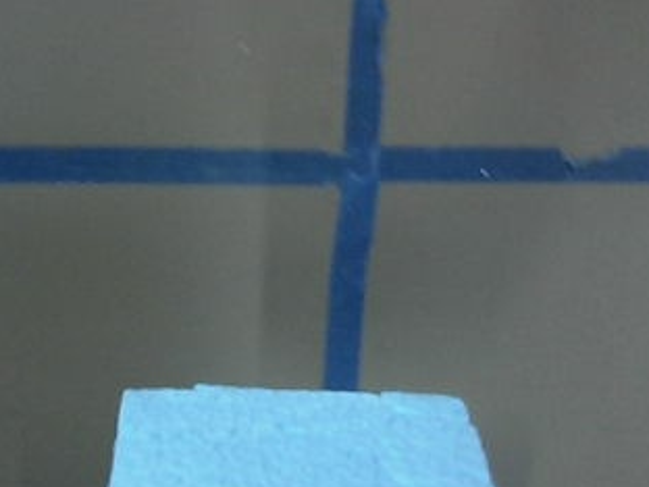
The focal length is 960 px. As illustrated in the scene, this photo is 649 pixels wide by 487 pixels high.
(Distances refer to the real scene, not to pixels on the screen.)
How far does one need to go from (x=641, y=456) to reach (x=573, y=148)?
3.65 inches

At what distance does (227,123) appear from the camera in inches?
9.87

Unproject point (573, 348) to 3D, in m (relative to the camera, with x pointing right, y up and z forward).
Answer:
(0.069, -0.029, 0.279)

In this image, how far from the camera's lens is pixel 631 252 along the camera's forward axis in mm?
276

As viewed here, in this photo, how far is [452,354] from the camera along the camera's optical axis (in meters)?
0.27

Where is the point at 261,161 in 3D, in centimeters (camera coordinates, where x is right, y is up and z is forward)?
(-1.7, 2.2, 25.4)

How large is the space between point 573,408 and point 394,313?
0.196ft

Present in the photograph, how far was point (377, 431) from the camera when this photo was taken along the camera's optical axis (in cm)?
16.0

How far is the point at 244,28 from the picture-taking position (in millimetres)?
247

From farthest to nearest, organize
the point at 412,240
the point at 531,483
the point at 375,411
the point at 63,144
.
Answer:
the point at 531,483
the point at 412,240
the point at 63,144
the point at 375,411

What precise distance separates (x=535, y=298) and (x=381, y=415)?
0.12 meters

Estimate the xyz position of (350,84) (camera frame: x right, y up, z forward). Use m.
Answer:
(0.007, 0.042, 0.254)

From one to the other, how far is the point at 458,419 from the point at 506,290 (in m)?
0.11

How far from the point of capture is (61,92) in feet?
0.79

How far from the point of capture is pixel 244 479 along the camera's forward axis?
0.459 ft

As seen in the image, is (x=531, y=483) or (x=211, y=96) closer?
(x=211, y=96)

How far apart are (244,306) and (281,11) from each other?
0.258 feet

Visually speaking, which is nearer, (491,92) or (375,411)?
(375,411)

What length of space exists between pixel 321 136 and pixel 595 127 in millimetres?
74

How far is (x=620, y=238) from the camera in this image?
275 millimetres

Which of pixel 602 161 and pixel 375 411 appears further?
pixel 602 161

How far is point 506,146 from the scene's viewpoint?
0.868 ft

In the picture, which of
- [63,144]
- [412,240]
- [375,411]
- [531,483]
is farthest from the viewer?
[531,483]
